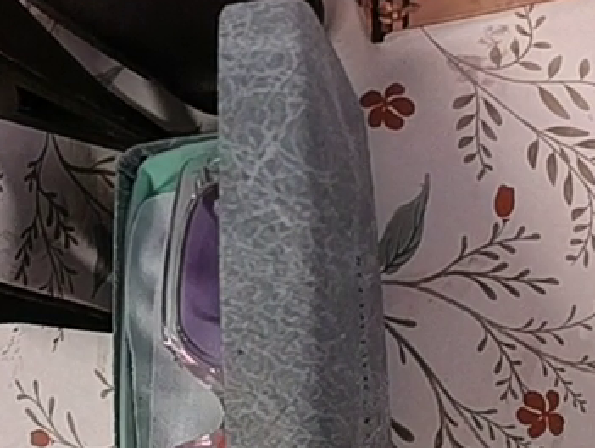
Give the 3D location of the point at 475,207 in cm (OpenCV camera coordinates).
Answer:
(5.3, -0.4, 16.5)

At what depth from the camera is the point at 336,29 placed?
0.19 meters

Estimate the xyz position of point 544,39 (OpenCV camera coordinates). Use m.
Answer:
(0.080, -0.058, 0.168)

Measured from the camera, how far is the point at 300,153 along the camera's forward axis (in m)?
0.09

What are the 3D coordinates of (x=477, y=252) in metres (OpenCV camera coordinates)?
(0.052, 0.008, 0.163)

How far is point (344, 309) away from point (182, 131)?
12.3cm

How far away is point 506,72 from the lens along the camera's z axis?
170mm

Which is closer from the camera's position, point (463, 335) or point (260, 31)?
point (260, 31)

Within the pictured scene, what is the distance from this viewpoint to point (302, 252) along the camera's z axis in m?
0.09

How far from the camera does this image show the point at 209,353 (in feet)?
0.49

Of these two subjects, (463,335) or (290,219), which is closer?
(290,219)

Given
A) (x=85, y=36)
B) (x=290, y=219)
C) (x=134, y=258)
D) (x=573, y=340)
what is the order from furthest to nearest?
(x=85, y=36)
(x=134, y=258)
(x=573, y=340)
(x=290, y=219)

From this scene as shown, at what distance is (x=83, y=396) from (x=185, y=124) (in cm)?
10.5

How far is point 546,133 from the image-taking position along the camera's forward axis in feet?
0.53

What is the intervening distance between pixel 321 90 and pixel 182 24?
0.09 m

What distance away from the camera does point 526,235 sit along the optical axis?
0.16m

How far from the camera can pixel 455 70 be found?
0.18 m

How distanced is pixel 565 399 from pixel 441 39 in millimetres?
118

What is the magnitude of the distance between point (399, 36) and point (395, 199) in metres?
0.06

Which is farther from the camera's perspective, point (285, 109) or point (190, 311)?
point (190, 311)

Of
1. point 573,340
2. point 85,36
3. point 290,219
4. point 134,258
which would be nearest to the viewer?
point 290,219

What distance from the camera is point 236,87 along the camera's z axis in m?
0.10

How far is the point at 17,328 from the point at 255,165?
0.16 meters
